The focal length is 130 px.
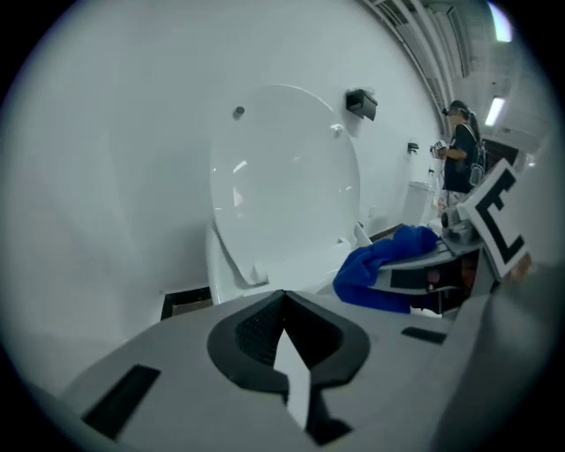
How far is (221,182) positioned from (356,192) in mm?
332

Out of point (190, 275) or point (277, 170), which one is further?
point (190, 275)

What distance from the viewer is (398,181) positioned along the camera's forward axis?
108.6cm

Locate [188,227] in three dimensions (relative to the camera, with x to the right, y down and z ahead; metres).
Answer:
(-0.369, 0.008, 0.458)

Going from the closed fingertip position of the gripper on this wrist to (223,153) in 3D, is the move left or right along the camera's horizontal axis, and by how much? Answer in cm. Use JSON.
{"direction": "left", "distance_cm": 10.3}

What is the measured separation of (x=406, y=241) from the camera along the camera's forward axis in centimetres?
10.9

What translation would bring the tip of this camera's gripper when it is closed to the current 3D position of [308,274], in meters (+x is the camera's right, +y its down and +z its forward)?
(0.044, 0.045, 0.147)

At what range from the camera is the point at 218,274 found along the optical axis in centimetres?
19.4

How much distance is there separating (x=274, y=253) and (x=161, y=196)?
459 mm

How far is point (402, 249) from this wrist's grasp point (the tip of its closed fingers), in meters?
0.121

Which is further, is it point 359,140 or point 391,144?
point 391,144

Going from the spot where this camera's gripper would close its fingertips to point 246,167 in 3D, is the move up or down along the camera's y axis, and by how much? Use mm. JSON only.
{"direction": "up", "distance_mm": 155}

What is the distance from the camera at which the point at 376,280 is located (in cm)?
11.4

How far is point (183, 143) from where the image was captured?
0.343 m

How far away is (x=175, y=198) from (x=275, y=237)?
1.356ft

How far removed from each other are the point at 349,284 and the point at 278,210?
182 millimetres

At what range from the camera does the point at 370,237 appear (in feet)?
3.802

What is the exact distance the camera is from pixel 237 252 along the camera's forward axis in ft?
0.738

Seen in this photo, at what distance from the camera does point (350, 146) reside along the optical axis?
11.98 inches

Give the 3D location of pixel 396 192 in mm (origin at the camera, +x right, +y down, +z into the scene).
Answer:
(1210, -344, 1143)

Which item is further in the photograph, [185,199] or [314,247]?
[185,199]

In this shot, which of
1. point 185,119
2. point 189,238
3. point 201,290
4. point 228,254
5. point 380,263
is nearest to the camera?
point 380,263

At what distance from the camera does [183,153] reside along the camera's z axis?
1.165 feet

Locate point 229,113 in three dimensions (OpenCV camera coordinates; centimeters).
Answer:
(-9.1, -18.9, 17.7)

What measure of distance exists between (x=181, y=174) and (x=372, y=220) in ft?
4.461

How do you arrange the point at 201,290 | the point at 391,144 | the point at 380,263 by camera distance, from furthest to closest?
the point at 391,144, the point at 201,290, the point at 380,263

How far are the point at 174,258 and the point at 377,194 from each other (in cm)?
140.0
